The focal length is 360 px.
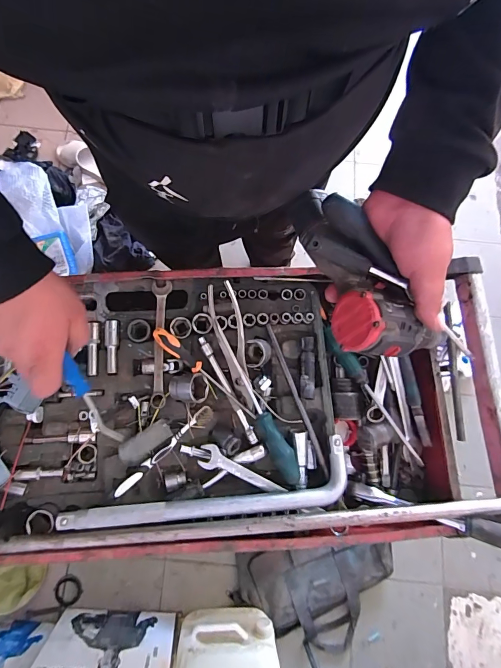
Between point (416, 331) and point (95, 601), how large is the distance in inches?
51.92

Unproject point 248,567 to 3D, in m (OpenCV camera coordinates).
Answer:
(-0.017, 0.722, 1.246)

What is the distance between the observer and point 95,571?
116.1 centimetres

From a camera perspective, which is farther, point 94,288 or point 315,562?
point 315,562

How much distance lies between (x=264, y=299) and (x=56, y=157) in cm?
126.8

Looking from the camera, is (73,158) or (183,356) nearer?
(183,356)

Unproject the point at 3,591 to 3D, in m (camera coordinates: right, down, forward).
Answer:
(-0.713, 0.723, 1.059)

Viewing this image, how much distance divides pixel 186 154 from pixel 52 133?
1486 millimetres

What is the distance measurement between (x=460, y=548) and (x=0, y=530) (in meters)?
1.40

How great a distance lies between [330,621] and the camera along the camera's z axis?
4.124 ft

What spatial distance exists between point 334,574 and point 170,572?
513 mm

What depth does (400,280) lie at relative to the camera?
382 mm

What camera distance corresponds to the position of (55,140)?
134.7cm

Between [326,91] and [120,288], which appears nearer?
[326,91]

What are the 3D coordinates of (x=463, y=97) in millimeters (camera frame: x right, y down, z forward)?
(178, -203, 305)

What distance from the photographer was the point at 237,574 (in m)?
1.24

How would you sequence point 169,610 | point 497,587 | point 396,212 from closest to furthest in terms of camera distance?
1. point 396,212
2. point 169,610
3. point 497,587

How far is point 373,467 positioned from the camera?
1.965 feet

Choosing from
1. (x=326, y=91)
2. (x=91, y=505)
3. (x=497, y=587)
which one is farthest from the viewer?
(x=497, y=587)

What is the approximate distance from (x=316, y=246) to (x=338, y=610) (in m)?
1.29

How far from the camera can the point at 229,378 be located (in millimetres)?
547

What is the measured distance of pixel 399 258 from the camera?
0.36m

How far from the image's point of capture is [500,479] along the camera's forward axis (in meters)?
0.57
